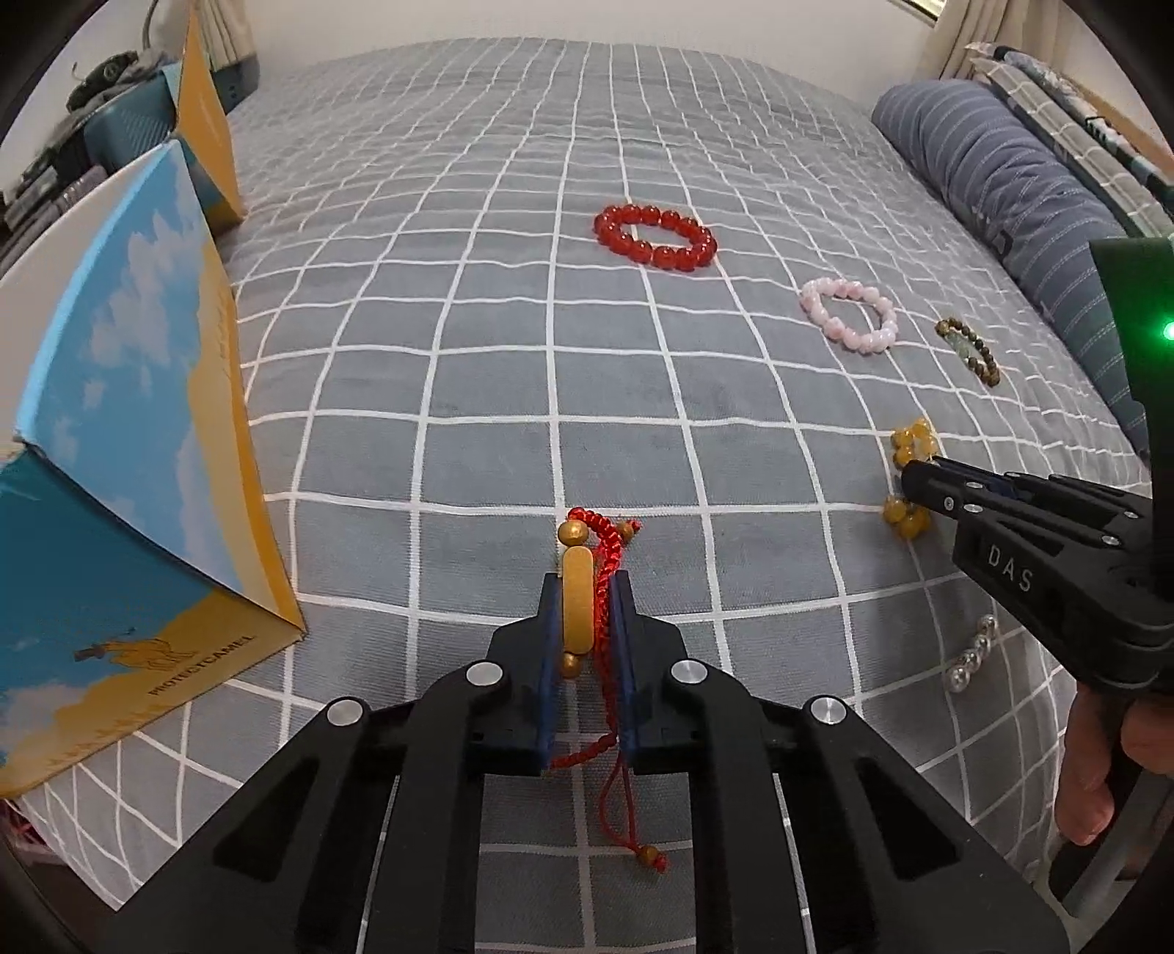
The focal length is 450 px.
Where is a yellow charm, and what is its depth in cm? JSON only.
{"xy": [577, 561], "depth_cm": 11.3}
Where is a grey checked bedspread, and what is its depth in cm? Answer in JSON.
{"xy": [454, 369], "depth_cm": 17.7}
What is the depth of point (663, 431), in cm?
16.8
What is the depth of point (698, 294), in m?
0.220
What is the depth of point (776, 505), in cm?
15.7
